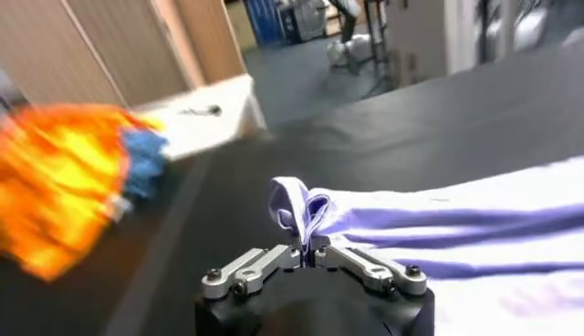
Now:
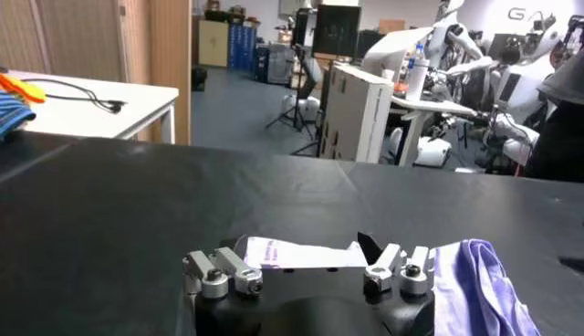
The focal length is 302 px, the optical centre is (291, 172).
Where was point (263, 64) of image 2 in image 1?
[291, 25]
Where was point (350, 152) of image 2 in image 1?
[438, 68]
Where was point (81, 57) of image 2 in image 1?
[148, 84]
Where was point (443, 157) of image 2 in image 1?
[540, 30]
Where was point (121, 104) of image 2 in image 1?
[218, 105]
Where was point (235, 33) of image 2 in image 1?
[253, 7]
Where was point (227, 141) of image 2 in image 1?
[293, 112]
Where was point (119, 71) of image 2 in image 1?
[182, 82]
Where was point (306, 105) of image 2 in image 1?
[354, 45]
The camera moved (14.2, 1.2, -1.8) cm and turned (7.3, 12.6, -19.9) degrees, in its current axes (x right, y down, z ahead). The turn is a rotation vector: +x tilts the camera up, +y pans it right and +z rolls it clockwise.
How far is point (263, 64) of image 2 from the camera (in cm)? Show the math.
Match in image 1: (291, 25)
Lens distortion: small
With the camera's turn undone = (291, 25) rotated by (-7.3, -12.6, 19.9) degrees = (269, 66)
Disparity in x = 269 - 263 = 6 px, too small to triangulate
Depth by eye ≈ 614.8 cm
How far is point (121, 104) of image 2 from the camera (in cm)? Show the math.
Match in image 1: (218, 105)
Lens distortion: small
With the camera's turn undone = (218, 105) rotated by (-7.3, -12.6, 19.9) degrees = (170, 107)
Disparity in x = 170 - 121 = 49 px
Pixels from centre = 170 - 291 = -121 px
Depth = (focal length * move right - pixels from centre * move ahead) / disparity = (302 * 14.2 - (-121) * (-1.8)) / 49 = (4288.4 - 217.8) / 49 = 4070.6 / 49 = 83.1 cm
